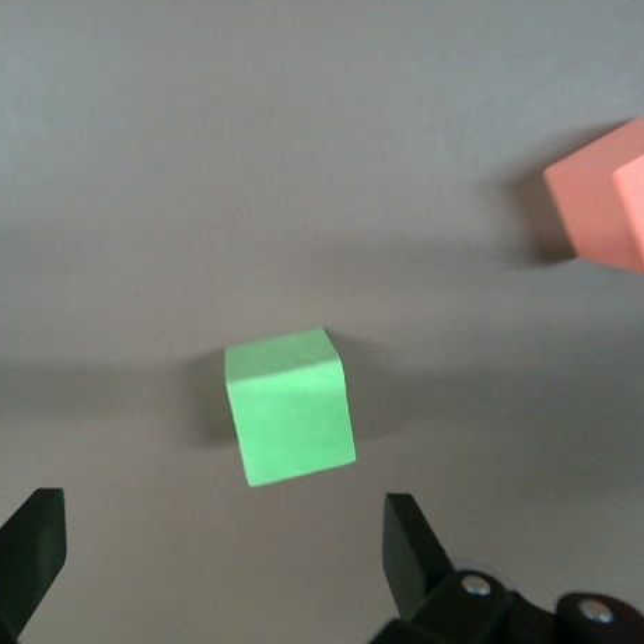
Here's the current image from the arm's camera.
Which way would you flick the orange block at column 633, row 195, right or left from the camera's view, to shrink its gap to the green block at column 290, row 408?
left
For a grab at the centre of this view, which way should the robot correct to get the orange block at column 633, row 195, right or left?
right
